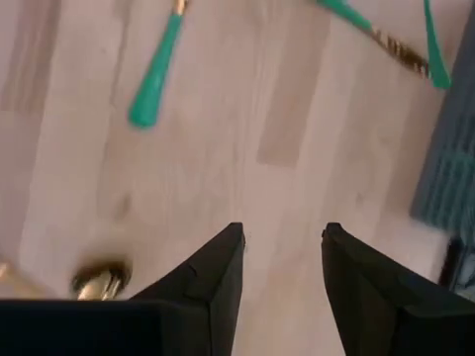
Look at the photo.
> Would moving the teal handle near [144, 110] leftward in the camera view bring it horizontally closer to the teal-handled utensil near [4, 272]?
yes
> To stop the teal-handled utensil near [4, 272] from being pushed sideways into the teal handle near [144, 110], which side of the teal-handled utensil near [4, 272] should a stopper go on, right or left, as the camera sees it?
right
